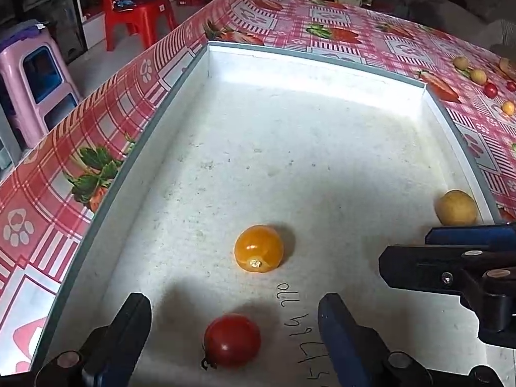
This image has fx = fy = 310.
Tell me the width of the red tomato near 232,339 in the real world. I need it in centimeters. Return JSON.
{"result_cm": 2.2}
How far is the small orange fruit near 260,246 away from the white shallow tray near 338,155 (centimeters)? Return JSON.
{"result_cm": 10.5}
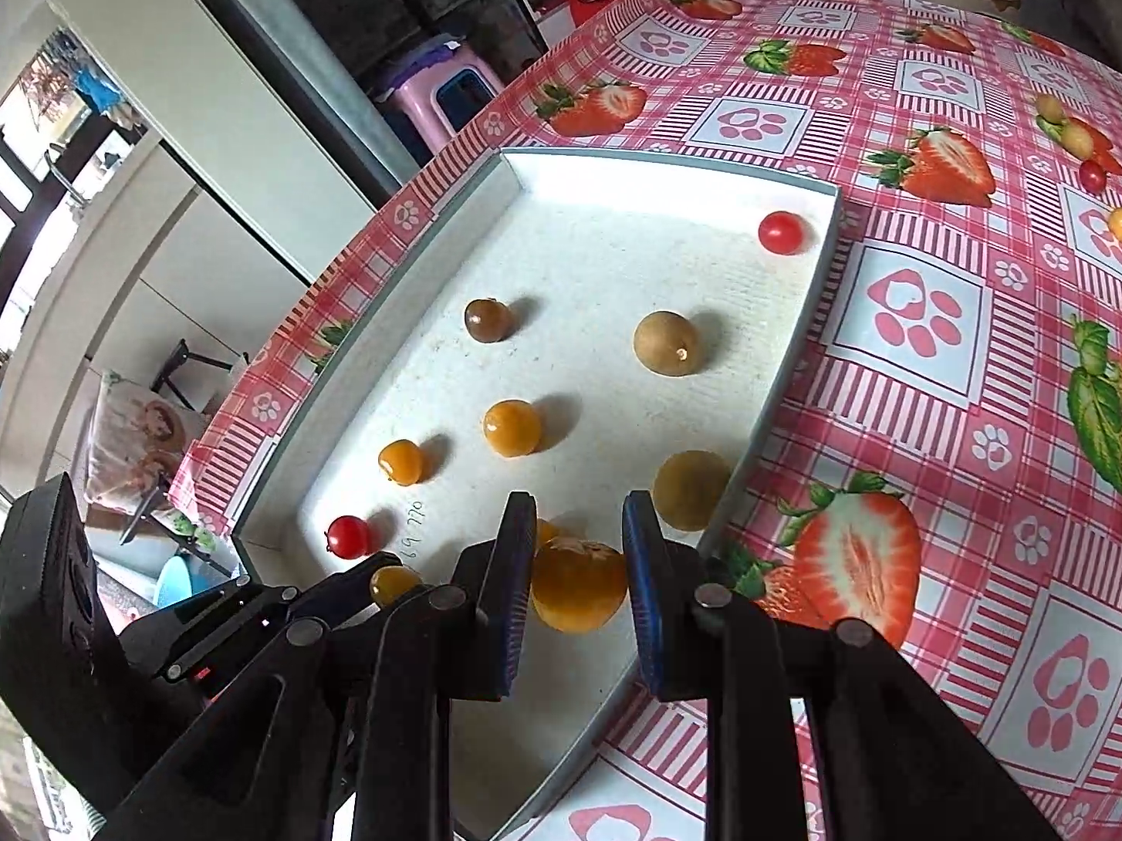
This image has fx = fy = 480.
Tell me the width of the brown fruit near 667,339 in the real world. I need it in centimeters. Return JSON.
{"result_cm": 2.5}
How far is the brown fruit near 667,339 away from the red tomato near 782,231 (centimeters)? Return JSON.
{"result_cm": 7.9}
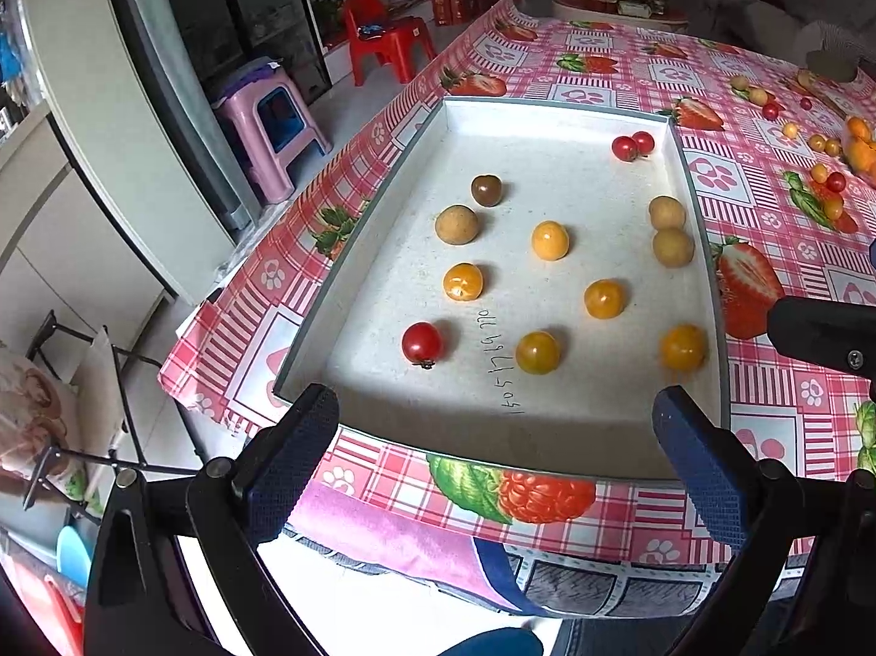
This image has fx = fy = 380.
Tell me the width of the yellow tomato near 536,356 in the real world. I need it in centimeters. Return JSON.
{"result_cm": 2.1}
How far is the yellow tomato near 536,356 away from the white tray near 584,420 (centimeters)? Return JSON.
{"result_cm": 4.0}
